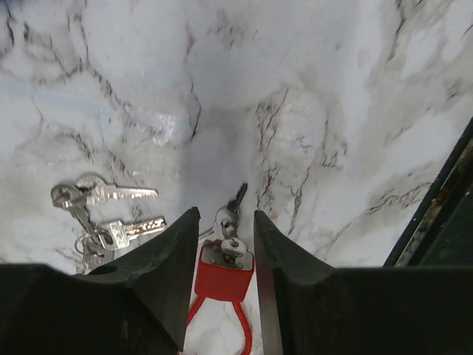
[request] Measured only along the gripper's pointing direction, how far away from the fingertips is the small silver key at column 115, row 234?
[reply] roughly 0.7 centimeters
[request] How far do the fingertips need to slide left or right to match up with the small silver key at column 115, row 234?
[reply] 6.9 centimeters to the left
